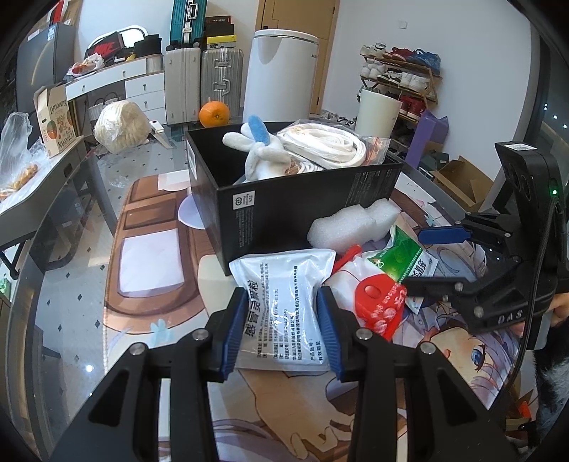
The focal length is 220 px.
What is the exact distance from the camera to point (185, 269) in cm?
15.4

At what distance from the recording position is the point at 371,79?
1.341 meters

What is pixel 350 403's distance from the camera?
0.098 metres

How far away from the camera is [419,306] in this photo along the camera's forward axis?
0.149 m

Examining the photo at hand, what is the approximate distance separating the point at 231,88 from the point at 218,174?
177.6 cm

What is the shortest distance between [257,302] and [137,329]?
8.7cm

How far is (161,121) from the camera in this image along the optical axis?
1.469 metres

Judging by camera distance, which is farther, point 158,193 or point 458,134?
point 458,134

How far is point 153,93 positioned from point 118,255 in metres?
1.851

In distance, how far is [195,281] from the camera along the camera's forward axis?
0.149 m

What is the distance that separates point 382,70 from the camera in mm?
1217

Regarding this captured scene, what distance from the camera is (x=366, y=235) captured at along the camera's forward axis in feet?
0.577

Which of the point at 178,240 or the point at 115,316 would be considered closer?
the point at 115,316

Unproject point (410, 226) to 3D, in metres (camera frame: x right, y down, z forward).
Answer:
(0.154, -0.012, 0.234)

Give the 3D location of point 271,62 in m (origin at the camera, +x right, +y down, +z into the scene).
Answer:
(-0.021, -0.313, 0.302)

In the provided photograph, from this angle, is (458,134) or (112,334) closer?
(112,334)

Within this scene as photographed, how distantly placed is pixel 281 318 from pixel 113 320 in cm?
12.0

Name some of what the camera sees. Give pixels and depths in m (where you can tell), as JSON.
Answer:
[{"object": "white bin", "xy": [377, 112], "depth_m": 0.331}, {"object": "white plush toy", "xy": [261, 153], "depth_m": 0.152}, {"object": "printed mat", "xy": [149, 256], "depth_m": 0.158}, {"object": "black box", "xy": [295, 210], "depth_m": 0.147}, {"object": "bagged white rope coil", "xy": [323, 144]}]
